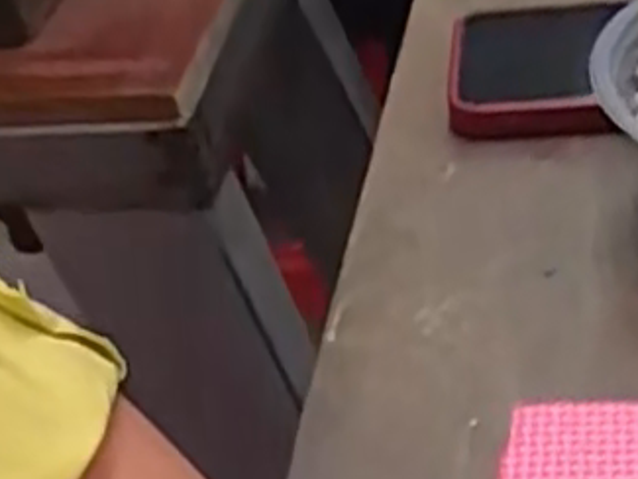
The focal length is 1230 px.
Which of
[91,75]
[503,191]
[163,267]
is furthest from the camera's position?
[163,267]

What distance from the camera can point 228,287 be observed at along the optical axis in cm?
67.6

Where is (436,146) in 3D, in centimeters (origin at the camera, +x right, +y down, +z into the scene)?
(4.4, -3.5, 46.5)

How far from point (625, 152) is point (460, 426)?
0.143m

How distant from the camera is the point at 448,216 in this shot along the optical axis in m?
0.423

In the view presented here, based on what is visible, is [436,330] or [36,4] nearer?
[436,330]

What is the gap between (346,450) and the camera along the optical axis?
34.4 cm

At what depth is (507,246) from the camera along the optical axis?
0.393 m

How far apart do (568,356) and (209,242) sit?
1.061 feet

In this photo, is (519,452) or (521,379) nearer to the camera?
(519,452)

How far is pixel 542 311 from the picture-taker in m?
0.375

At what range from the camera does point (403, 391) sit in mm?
362

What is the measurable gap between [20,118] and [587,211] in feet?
1.072

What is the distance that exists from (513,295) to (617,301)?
3.3 centimetres

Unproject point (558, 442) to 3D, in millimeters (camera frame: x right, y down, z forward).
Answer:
(62, 52, 311)

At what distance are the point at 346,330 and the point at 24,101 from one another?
0.298 metres

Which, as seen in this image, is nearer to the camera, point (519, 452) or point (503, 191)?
point (519, 452)

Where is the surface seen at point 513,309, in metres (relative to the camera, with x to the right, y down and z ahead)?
(0.060, 0.021, 0.376)

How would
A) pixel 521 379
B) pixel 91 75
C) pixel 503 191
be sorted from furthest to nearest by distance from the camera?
1. pixel 91 75
2. pixel 503 191
3. pixel 521 379

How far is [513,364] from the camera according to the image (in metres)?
0.364

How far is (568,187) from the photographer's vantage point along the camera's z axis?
417 mm

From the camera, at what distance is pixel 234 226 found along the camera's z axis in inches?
28.09

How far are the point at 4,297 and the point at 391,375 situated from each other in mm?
125
